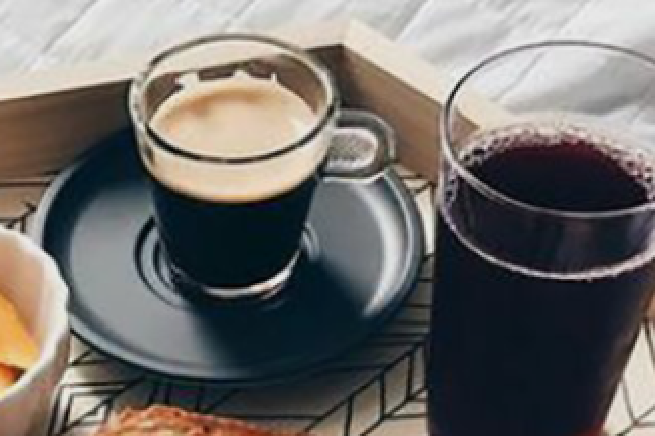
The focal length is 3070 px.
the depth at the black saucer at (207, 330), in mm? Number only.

912

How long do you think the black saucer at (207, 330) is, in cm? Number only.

11.3

